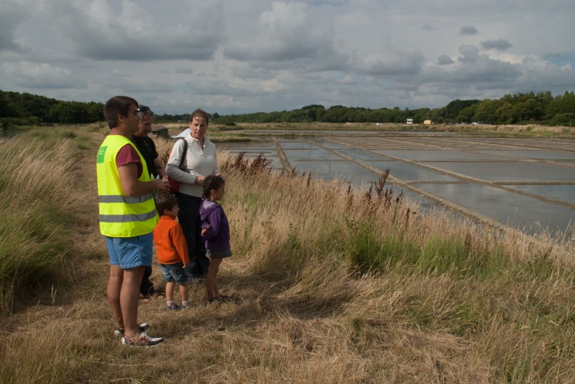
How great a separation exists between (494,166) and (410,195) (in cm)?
943

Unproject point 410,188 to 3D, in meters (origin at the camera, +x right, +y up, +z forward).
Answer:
(3.48, 0.10, 13.40)

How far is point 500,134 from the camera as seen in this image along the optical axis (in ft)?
184

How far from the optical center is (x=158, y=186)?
12.0ft

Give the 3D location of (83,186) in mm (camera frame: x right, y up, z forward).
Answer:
(-4626, 114, 10781)

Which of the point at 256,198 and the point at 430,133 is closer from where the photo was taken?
the point at 256,198

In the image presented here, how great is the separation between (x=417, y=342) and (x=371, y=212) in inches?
135

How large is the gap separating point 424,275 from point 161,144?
46.9 ft

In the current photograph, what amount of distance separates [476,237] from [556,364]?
298 centimetres

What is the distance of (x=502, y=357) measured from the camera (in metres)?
3.47

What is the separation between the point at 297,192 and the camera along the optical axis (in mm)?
8883

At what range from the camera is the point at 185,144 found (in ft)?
16.0

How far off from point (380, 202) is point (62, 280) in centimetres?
450

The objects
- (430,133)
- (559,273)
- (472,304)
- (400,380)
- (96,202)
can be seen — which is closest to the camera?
(400,380)

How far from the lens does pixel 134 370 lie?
326 cm

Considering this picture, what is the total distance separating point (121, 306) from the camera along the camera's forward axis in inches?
146

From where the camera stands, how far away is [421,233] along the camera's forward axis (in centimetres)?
636

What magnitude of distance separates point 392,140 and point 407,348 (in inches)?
1504

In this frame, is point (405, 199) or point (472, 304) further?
point (405, 199)

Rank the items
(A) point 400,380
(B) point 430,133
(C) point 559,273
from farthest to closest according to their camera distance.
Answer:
(B) point 430,133 > (C) point 559,273 > (A) point 400,380

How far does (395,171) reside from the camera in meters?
17.4

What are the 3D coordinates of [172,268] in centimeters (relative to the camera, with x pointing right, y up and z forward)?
(-107, -71, 442)

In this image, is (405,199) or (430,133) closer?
(405,199)
